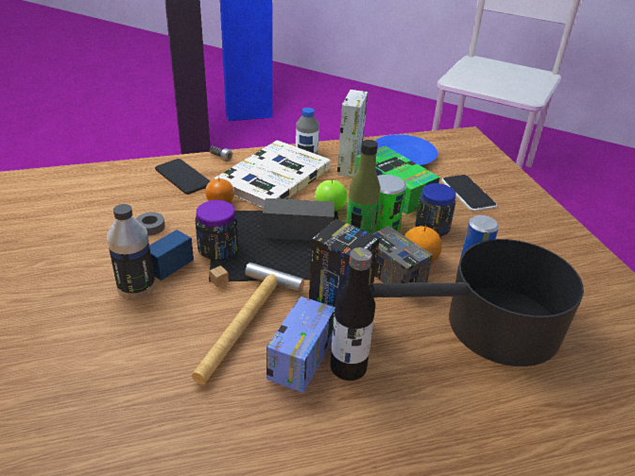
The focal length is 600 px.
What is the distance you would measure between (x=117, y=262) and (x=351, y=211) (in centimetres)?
44.6

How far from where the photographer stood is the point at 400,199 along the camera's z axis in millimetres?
1212

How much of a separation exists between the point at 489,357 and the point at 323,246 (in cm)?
33.6

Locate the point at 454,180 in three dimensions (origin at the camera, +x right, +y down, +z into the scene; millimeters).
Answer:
(329, -138, 1439)

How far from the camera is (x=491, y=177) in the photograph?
1.48m

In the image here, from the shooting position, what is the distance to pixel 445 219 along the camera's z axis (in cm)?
123.2

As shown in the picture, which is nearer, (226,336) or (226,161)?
(226,336)

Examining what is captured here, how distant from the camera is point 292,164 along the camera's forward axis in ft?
4.69

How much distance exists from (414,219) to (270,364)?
0.55m

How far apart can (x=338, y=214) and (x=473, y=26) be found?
175.9 centimetres

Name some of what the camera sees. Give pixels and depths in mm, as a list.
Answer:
- block [296,218]: 1198 mm
- box [351,131]: 1378 mm
- pot [509,288]: 1127 mm

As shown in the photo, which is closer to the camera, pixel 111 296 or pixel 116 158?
pixel 111 296

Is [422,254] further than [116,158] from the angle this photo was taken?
No

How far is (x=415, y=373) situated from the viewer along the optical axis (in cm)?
96.0

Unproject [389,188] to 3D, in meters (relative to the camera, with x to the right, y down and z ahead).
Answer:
(0.146, -0.100, 1.204)

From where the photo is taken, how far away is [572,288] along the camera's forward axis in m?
1.01

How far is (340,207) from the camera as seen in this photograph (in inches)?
51.01

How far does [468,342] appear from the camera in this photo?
100.4cm
